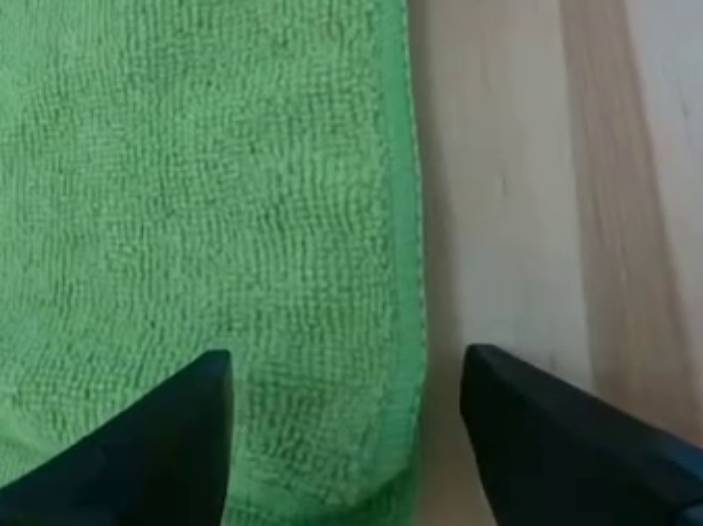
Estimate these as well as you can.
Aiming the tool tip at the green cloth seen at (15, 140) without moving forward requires 7.3 centimeters to the left and 2.8 centimeters up.
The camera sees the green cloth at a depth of 15.9 centimeters.
